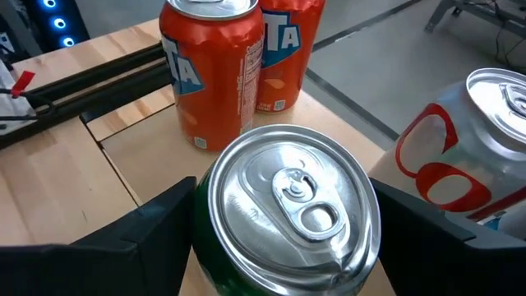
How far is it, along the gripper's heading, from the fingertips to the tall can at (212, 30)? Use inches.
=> About 2.4 inches along the axis.
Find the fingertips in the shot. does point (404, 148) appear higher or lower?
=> Point (404, 148) is higher in the shot.
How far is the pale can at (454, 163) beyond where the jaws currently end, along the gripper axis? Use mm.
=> Approx. 18 millimeters.
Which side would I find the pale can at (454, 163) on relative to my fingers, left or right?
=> Right, I think.
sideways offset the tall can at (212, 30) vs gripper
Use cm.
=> Best guess: 3.7 centimeters to the left.
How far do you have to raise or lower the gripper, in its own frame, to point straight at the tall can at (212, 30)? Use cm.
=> The gripper should go 6.4 centimeters up.
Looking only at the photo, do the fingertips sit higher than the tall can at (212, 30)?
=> No.
